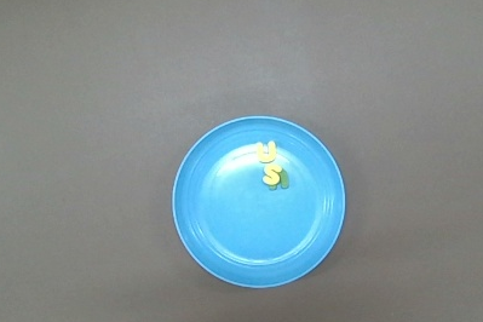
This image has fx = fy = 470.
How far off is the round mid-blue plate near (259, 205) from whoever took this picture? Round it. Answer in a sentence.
From the viewpoint of this photo, the round mid-blue plate near (259, 205) is 22 inches away.
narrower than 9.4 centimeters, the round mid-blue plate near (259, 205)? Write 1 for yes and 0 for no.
0
